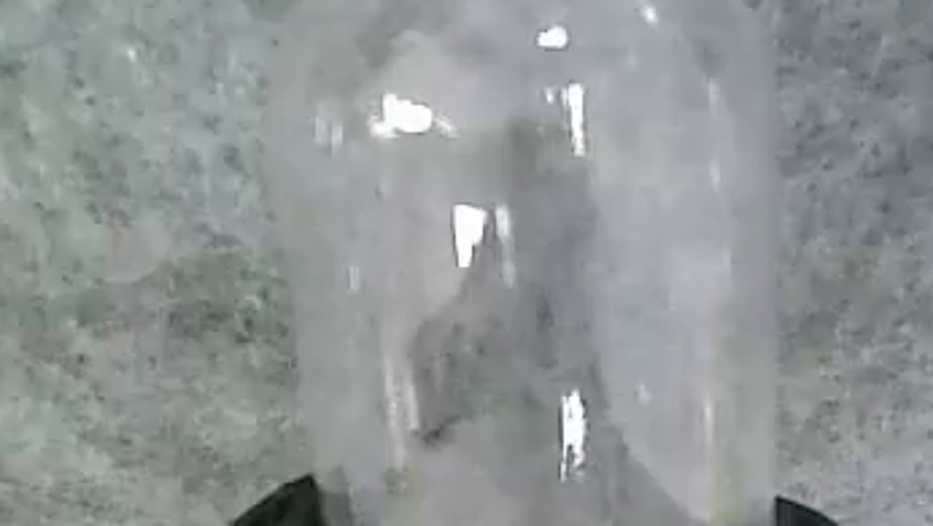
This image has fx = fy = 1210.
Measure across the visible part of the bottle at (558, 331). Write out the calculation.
True span: about 5.1 cm
Edges: (297, 331), (772, 331)
Span in pixels = 772 - 297 = 475 px
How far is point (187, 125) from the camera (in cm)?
12.3
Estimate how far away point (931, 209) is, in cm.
13.4
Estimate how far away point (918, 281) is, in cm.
13.7
